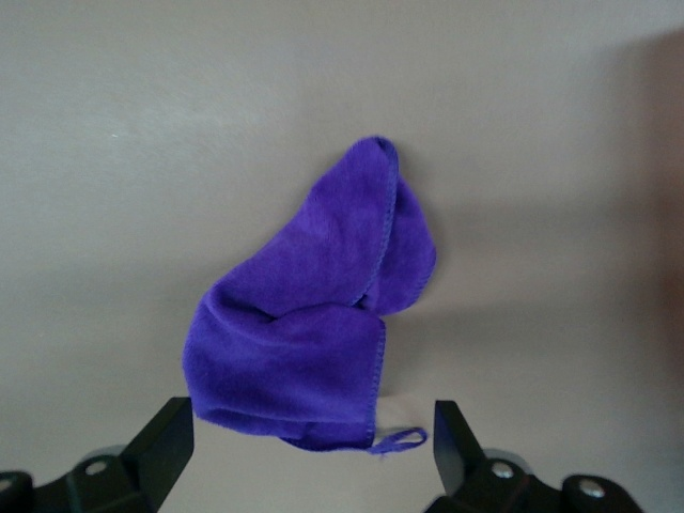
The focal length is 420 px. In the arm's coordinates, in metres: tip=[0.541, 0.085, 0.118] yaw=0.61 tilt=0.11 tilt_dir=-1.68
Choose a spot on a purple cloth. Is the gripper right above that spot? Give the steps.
Purple cloth: pixel (283, 352)
Spot straight below the gripper: (334, 333)
Gap right in the picture ≈ -0.028 m
Gap up in the picture ≈ -0.006 m
Picture right, in the arm's axes = (cos(yaw), sin(yaw)) = (cos(0.61), sin(0.61)) = (0.820, 0.573)
Picture up, in the arm's axes = (-sin(yaw), cos(yaw)) = (-0.573, 0.820)
Move = gap right * picture right + gap up * picture up = -0.028 * (0.820, 0.573) + (-0.006) * (-0.573, 0.820) = (-0.020, -0.021) m
Goal = tip + move = (0.541, 0.085) + (-0.020, -0.021) = (0.521, 0.064) m
Length of the move = sqrt((-0.020)^2 + (-0.021)^2) = 0.029 m
Lined up (within 0.02 m)? 0.029 >= 0.02, so no
